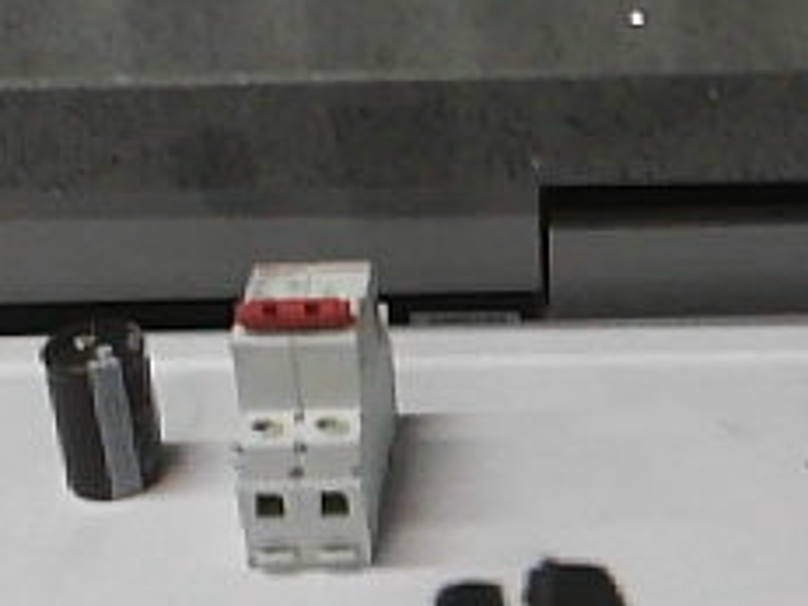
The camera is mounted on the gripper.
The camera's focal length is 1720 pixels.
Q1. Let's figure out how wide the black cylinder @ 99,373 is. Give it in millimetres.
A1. about 29 millimetres

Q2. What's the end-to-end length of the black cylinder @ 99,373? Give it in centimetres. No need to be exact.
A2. about 5 centimetres

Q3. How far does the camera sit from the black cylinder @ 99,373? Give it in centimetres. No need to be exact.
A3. about 50 centimetres

